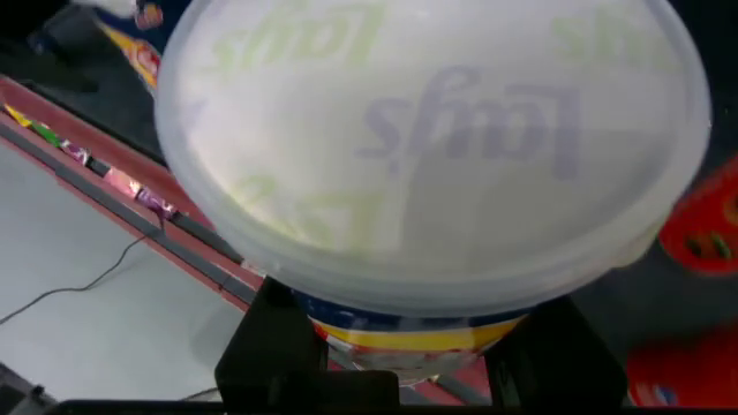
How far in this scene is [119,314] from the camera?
1.268 meters

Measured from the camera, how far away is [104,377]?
3.930 ft

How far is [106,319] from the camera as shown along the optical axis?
4.155ft

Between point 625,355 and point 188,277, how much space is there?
128.7 centimetres

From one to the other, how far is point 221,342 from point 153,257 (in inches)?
15.81

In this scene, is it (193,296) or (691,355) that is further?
(193,296)

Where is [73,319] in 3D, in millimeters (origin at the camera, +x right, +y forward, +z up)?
(-992, 1279, -368)

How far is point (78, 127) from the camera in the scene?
43.3cm

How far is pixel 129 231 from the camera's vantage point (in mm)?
1319

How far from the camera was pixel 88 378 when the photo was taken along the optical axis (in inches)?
47.26

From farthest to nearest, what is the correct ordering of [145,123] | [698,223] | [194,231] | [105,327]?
[105,327], [194,231], [145,123], [698,223]

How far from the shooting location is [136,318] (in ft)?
4.123

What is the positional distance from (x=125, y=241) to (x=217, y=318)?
0.466 m

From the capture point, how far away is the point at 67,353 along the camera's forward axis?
1237mm

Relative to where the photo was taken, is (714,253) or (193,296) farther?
(193,296)

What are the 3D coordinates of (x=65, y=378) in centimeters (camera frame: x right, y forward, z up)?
(-95.8, 120.5, -53.2)

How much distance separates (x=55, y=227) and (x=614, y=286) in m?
1.748

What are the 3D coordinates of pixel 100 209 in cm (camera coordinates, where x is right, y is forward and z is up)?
(-96.4, 136.7, 0.7)

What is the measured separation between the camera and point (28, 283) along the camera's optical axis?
4.371 ft

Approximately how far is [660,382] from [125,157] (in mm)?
512

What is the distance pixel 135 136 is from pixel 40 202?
145.5 centimetres

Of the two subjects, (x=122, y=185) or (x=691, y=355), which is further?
(x=122, y=185)

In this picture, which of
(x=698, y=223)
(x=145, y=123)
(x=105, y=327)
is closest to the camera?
(x=698, y=223)
